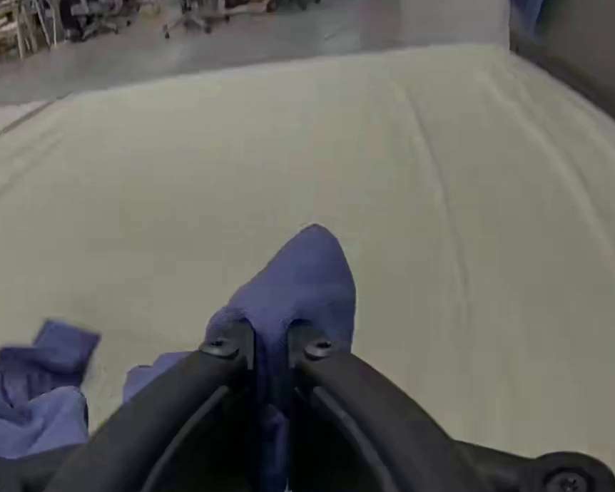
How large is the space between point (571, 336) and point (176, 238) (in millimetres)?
507

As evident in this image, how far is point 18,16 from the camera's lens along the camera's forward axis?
3.540m

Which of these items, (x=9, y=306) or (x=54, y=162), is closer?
(x=9, y=306)

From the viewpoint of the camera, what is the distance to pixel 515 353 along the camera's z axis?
0.379m

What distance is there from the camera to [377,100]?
0.804m

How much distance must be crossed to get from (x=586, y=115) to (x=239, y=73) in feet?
2.815

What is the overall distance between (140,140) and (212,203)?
0.300 m

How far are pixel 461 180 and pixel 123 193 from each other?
54.7 centimetres

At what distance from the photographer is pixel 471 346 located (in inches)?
15.58

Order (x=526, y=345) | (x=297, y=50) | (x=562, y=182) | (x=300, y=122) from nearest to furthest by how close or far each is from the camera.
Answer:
(x=526, y=345), (x=562, y=182), (x=300, y=122), (x=297, y=50)

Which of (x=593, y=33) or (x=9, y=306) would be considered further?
(x=593, y=33)

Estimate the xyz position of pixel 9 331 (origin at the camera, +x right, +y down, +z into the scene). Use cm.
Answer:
(-37.3, 13.4, 42.9)

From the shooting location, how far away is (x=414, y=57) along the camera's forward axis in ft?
3.211

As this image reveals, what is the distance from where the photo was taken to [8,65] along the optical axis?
11.779ft

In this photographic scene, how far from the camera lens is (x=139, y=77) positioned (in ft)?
8.538

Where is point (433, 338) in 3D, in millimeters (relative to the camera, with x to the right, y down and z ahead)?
(129, 99, 408)

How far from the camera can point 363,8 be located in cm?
351.1

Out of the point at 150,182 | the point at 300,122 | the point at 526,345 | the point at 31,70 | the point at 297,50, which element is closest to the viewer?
the point at 526,345

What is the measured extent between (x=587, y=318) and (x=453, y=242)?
0.193 meters

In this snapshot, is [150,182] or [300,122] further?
[300,122]

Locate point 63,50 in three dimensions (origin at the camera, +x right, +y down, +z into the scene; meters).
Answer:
(-2.708, -2.044, 3.551)

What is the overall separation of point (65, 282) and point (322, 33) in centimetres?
302.2

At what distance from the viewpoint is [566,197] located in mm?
526
